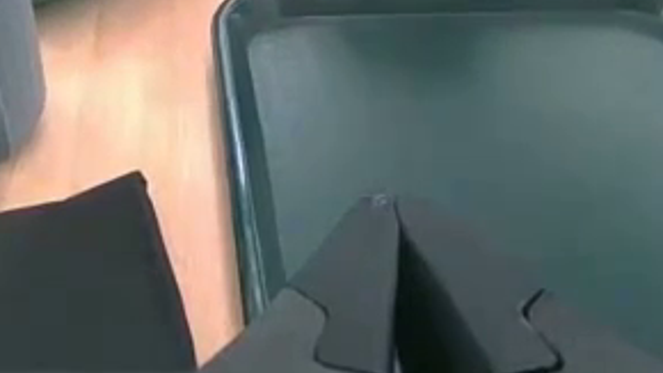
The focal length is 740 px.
(1) i need the depth for the surface at x=531, y=239
Give it in inches. Answer in a sentence.
Solution: From the viewpoint of this photo, the surface at x=531, y=239 is 13.6 in away.
(2) Measure the surface at x=28, y=326 to the surface at x=645, y=117, straight line. Give it in inches. Answer in a sentence.
Solution: The direct distance between the surface at x=28, y=326 and the surface at x=645, y=117 works out to 13.6 in.
(3) how far away is the surface at x=634, y=280 from the surface at x=145, y=81
Give it in inches. Answer in a sentence.
Solution: The distance of the surface at x=145, y=81 from the surface at x=634, y=280 is about 10.9 in.
(4) Work out how far the surface at x=28, y=326 is from the camera's viewpoint. Give it in inches. Answer in a sentence.
Solution: As far as I can tell, the surface at x=28, y=326 is 11.3 in from the camera.
